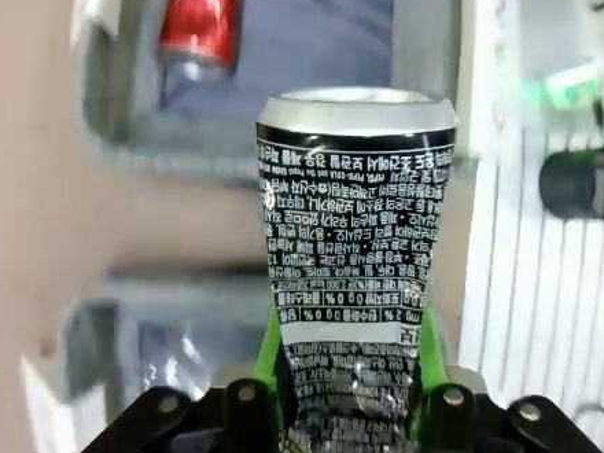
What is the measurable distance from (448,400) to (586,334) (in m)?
0.522

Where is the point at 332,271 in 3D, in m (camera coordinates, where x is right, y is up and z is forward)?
(0.007, -0.010, 0.112)

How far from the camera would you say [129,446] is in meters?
0.092

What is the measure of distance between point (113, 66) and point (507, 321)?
457mm

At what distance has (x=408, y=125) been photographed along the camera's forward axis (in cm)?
9.9

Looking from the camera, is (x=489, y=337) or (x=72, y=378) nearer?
(x=72, y=378)

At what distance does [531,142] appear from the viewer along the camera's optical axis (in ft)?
1.606

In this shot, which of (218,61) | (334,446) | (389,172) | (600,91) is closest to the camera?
(389,172)

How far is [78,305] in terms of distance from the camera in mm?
244

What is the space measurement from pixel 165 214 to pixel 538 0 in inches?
16.18

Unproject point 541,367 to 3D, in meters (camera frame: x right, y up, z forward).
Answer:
(0.275, -0.164, 0.515)

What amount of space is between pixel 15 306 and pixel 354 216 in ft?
1.105

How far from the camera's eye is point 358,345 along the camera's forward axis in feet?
0.390

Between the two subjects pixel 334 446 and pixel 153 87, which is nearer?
pixel 334 446

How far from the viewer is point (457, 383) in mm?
120

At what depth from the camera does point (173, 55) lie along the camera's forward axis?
11.65 inches

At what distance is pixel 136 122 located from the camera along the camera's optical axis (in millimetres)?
316

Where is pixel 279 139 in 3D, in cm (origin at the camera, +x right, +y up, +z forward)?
(-0.5, 1.8, 10.4)

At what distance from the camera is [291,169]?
10.5 centimetres

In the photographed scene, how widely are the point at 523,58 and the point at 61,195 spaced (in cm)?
45.7

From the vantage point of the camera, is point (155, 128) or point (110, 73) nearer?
point (110, 73)

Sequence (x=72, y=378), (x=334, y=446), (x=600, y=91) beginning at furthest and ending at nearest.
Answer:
(x=600, y=91)
(x=72, y=378)
(x=334, y=446)
